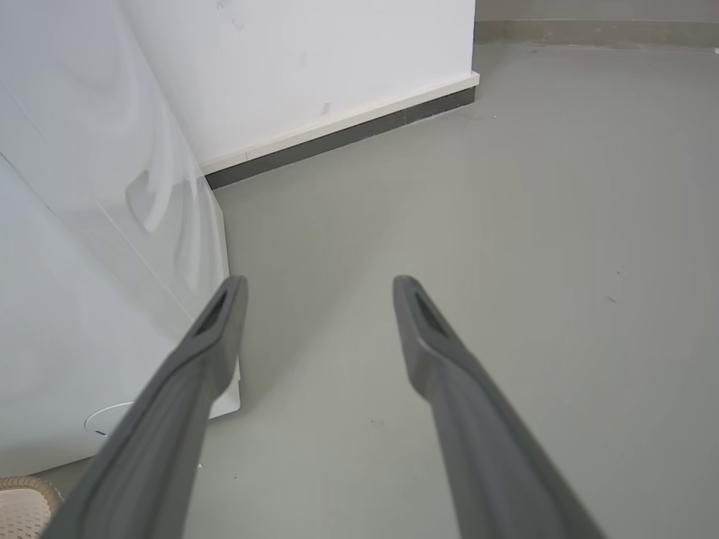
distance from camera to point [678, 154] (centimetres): 75.8
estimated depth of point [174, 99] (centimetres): 73.7
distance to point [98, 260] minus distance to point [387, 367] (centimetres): -28.4
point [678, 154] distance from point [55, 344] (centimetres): 103.2
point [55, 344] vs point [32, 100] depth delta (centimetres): 6.3
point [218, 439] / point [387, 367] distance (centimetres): 25.9
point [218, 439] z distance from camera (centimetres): 50.0
